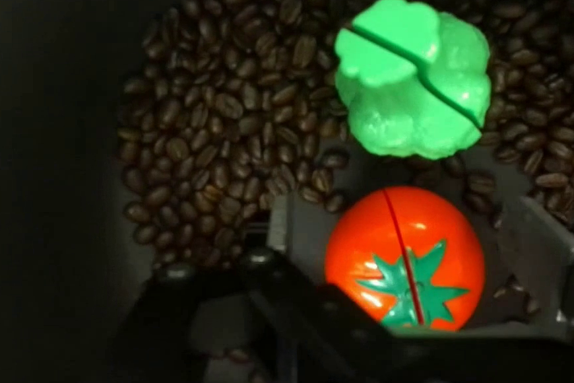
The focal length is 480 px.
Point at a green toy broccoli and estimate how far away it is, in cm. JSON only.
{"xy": [414, 53], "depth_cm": 13.1}
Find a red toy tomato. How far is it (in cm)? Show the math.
Location: (405, 254)
Edge pixels: (345, 213), (476, 306)
Size in pixels = √((476 − 345)² + (306 − 213)²) = 161 px
Physical size ≈ 5.7 cm
Depth = focal length × physical size / size in pixels = 480 × 5.7 / 161 = 17.0 cm
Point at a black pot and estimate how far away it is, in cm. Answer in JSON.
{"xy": [24, 264], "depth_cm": 15.1}
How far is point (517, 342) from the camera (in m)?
0.096
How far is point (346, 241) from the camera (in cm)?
17.6
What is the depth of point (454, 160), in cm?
19.9
